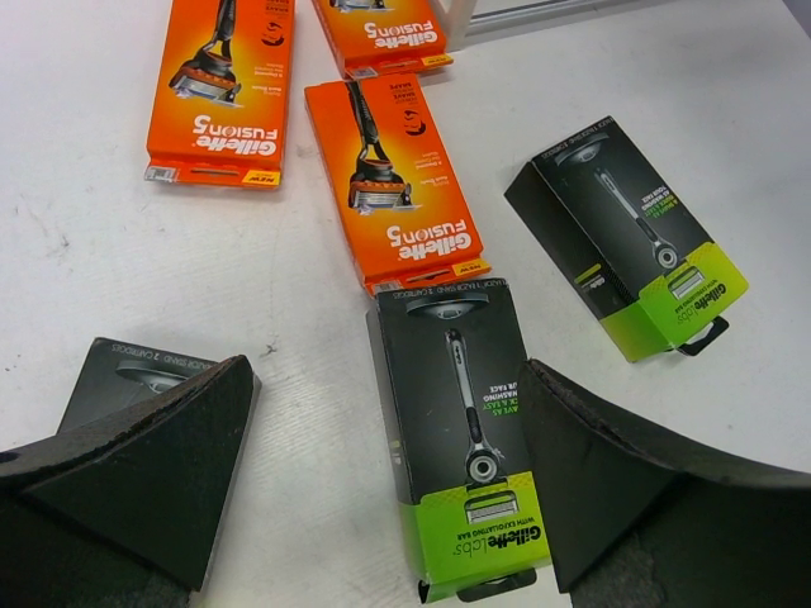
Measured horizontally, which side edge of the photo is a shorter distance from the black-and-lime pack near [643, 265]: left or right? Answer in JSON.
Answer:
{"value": "right"}
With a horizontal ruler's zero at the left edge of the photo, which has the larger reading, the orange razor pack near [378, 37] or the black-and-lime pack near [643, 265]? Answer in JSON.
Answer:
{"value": "the black-and-lime pack"}
